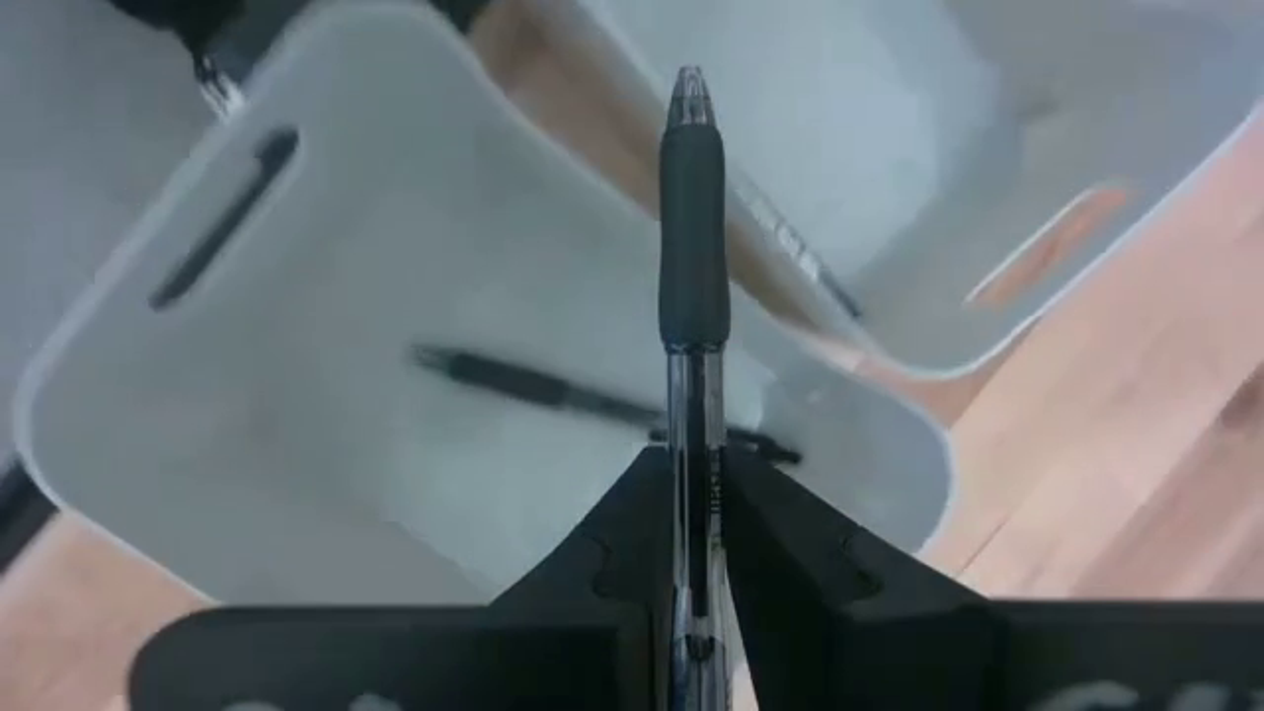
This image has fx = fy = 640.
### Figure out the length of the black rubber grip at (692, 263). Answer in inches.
About 1.3 inches

